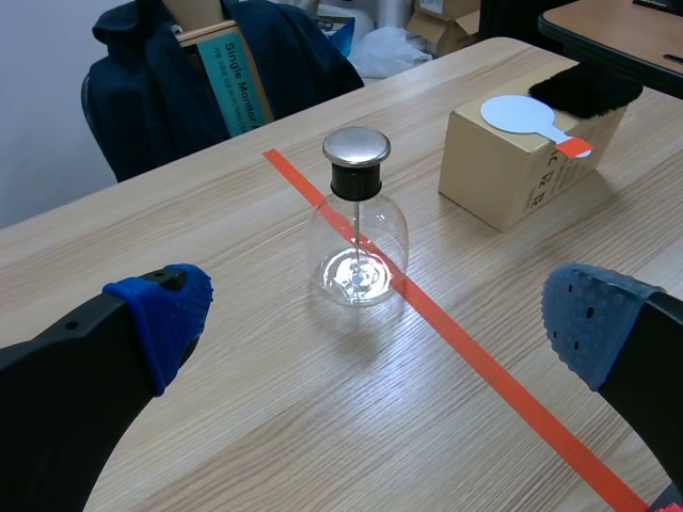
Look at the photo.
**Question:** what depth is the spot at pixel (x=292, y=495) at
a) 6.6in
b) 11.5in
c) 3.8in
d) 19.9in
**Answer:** b

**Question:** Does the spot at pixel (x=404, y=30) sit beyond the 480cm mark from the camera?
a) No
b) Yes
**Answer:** a

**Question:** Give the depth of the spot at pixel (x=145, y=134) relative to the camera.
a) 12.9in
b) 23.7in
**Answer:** b

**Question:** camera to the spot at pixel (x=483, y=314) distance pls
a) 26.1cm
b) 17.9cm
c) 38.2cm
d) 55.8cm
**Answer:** c

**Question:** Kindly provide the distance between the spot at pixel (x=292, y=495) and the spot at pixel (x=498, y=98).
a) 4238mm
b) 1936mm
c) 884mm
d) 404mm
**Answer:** d

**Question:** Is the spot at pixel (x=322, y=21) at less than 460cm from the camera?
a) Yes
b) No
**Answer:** a

